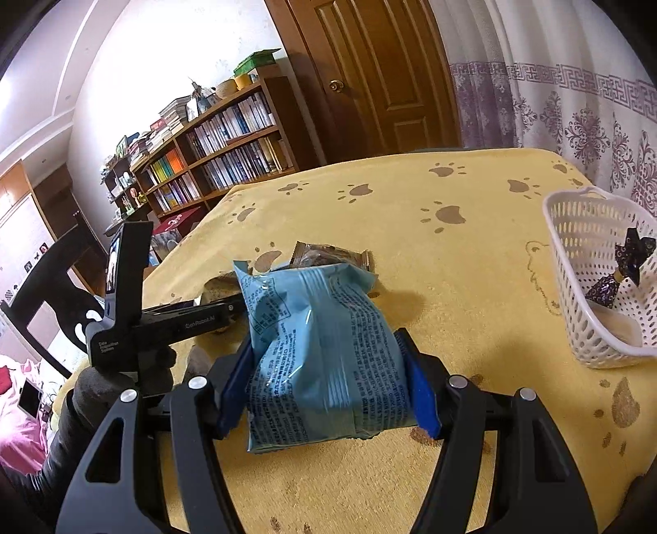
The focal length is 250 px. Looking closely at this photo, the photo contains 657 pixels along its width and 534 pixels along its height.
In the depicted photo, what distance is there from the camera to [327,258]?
25.3cm

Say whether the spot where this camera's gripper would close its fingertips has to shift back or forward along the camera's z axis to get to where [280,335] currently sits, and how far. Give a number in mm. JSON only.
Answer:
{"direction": "back", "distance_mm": 34}

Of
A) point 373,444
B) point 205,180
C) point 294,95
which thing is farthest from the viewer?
point 205,180

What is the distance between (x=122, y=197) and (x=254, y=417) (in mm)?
3157

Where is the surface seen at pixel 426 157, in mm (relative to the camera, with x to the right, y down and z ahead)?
(196, -219, 433)

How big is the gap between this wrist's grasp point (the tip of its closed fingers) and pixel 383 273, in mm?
141

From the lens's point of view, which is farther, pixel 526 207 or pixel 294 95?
pixel 294 95

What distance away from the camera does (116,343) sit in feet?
0.429

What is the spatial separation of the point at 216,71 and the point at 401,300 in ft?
5.844

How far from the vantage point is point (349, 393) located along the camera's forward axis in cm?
8.2

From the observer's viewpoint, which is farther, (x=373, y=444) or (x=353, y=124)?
(x=353, y=124)

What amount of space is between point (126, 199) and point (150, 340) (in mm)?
2903

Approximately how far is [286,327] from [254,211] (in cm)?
40.9

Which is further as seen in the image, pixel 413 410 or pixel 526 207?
pixel 526 207

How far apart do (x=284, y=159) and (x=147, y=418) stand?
1407 mm

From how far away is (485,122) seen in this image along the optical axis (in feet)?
2.197

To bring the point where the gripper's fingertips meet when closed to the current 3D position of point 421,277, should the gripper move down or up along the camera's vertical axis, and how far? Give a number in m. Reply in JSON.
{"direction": "up", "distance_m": 0.028}

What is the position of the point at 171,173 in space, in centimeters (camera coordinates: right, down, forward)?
(-125.7, -77.7, 165.9)

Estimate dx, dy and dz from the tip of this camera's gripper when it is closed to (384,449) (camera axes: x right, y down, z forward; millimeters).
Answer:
(37, 84, 3)

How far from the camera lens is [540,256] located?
190 mm

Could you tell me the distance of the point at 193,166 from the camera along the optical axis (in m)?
1.450

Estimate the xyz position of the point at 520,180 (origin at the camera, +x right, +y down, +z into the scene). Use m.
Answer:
(0.303, -0.139, 0.289)

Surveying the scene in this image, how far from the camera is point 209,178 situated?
1.569 metres

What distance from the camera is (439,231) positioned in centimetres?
27.2

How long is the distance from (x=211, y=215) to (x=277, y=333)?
51.6 cm

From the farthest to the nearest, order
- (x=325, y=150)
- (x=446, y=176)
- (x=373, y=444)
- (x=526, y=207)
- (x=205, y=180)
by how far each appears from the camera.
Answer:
1. (x=205, y=180)
2. (x=325, y=150)
3. (x=446, y=176)
4. (x=526, y=207)
5. (x=373, y=444)

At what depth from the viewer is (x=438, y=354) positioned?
0.561 ft
